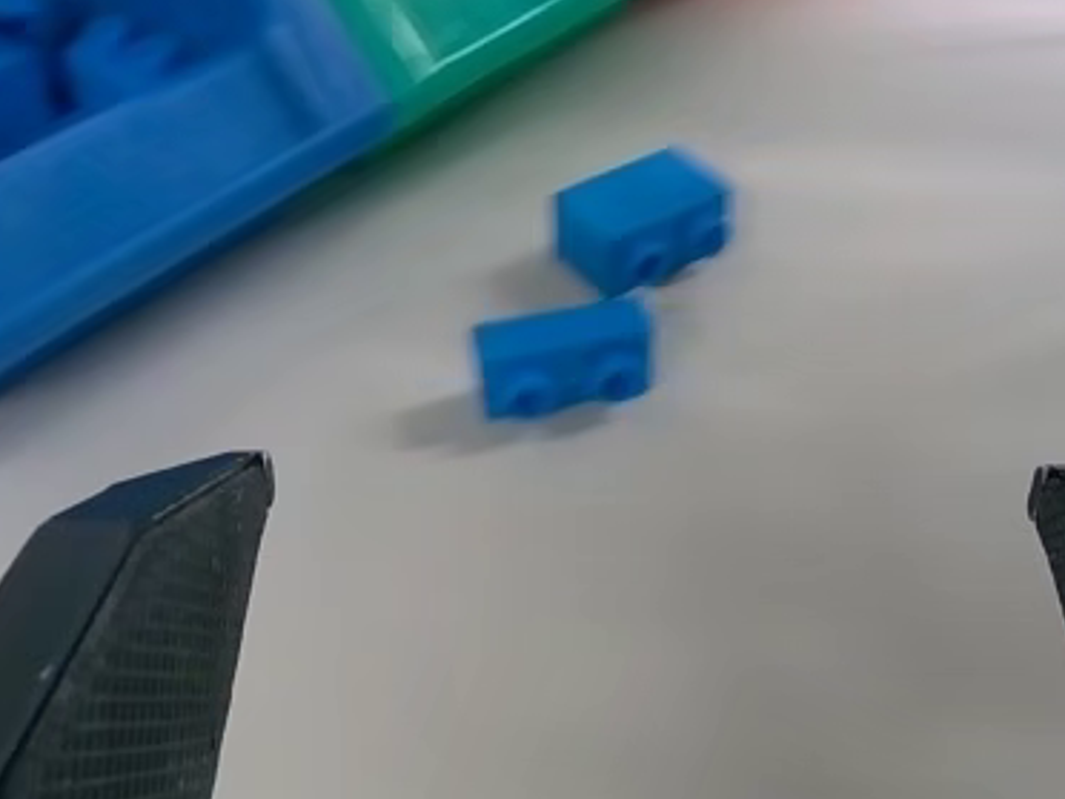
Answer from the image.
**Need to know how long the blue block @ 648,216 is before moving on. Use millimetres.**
37 millimetres

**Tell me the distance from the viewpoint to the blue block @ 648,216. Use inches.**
8.7 inches

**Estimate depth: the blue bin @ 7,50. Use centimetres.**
23.5 centimetres

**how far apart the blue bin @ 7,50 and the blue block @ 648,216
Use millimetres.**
140 millimetres

